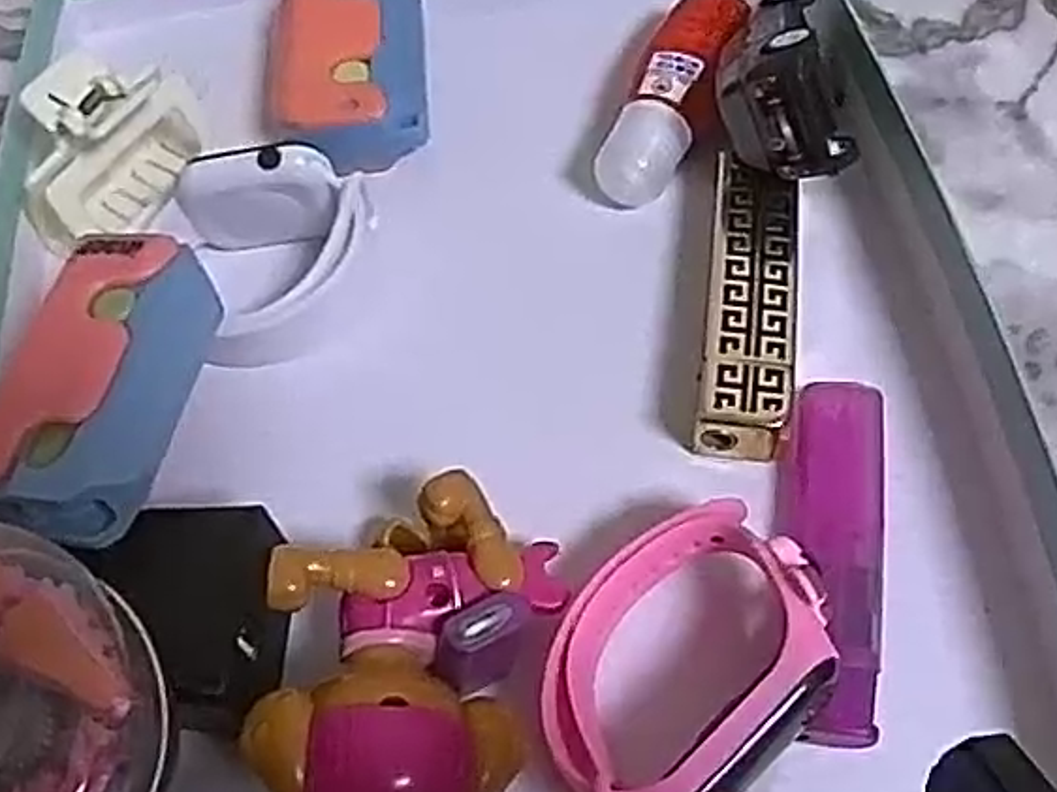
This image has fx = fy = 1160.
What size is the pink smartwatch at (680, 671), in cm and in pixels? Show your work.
Real size ≈ 6.2 cm
Opposite edges: (571, 787), (797, 548)
Size in pixels = √((797 - 571)² + (787 - 548)²) = 329 px
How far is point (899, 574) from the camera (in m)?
0.233
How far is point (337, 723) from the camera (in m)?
0.191
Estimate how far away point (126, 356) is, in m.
0.232
